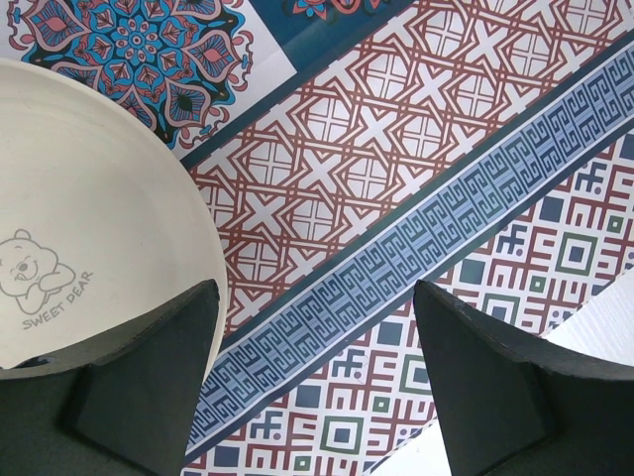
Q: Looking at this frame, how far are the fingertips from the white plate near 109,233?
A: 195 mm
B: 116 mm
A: B
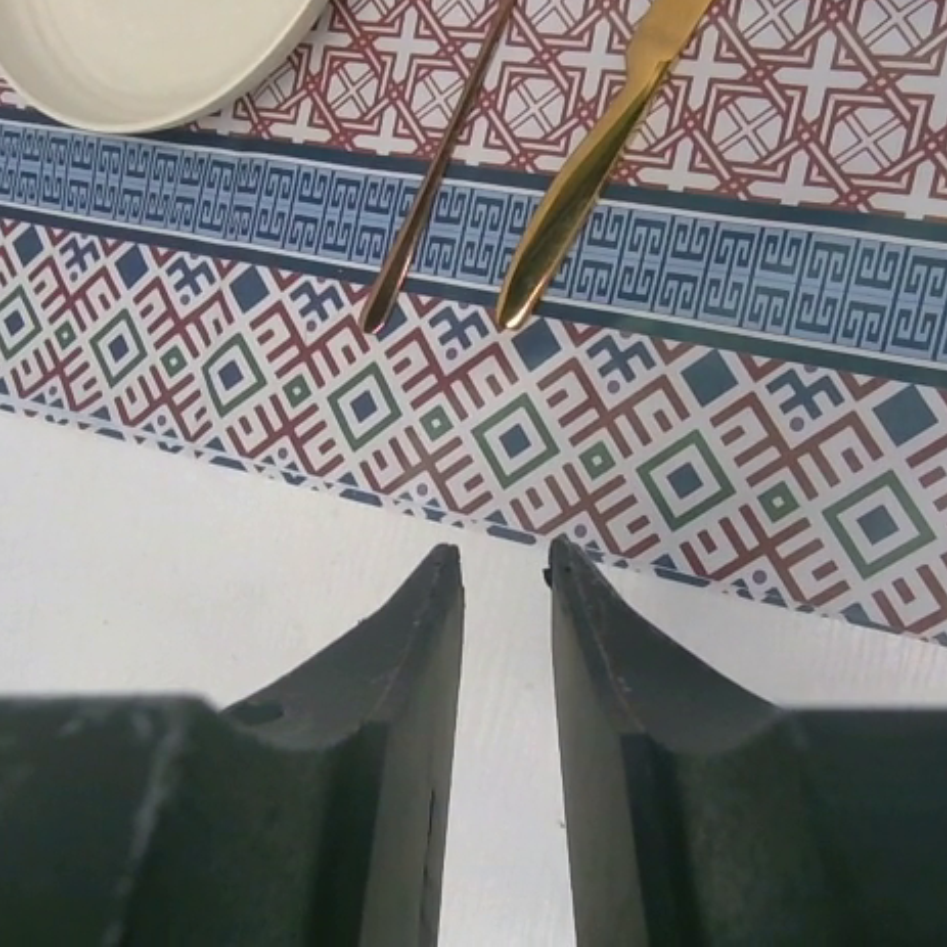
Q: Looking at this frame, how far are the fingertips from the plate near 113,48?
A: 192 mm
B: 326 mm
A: B
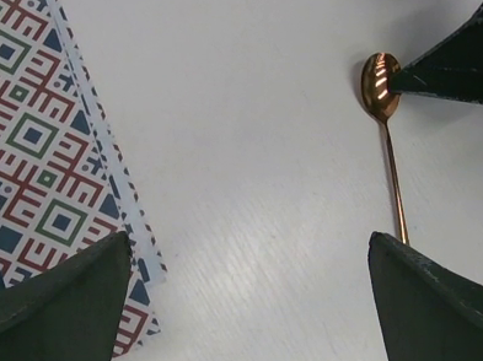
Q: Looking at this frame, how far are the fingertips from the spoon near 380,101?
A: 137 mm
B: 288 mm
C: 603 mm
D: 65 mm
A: B
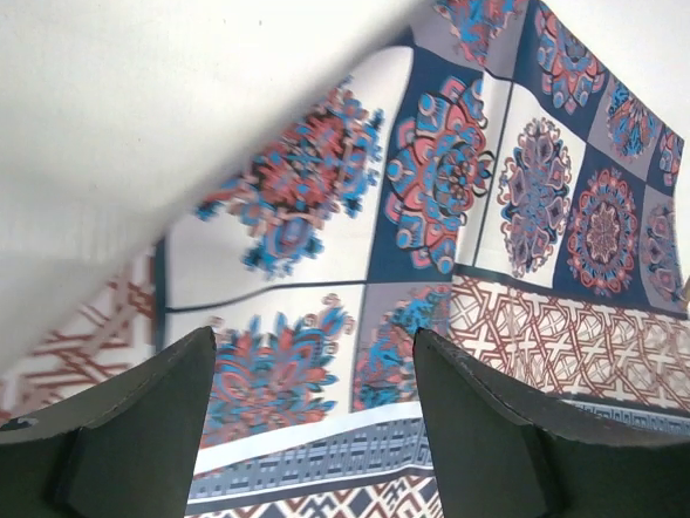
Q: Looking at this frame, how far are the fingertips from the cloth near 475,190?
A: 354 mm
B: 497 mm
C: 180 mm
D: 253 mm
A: C
